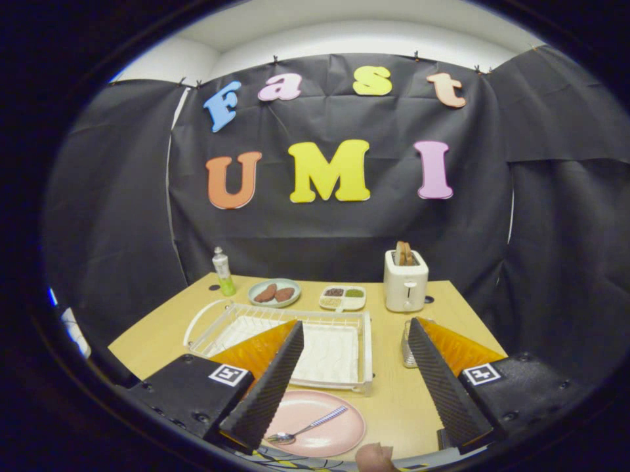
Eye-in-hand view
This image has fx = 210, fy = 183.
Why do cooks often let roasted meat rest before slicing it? Resting helps the meat hold on to more of its juices when it is cut.
Taking depth into account, what's the distance between the spot at <331, 351> and the spot at pixel <375, 340>? 0.116 meters
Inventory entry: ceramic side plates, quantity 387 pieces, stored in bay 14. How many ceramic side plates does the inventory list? The inventory lists 387 pieces.
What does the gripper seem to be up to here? It seems to be set up for a kitchen or meal-preparation task, though it isn't clearly holding anything yet.
depth of the spot at <331, 351> 0.433 meters
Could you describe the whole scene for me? A two-jawed gripper with black and orange fingers reaches toward a table holding food, plates, a bottle, a toaster and a white tray-like rack. Behind the table, dark curtains carry large colourful letters. The view is rounded, as if through a fisheye lens.
Give the depth of the pale green dish at <274, 304> relative to the camera. 0.669 meters
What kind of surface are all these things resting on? A light wooden table
What is the distance between the camera and the spot at pixel <218, 295>? 0.757 meters
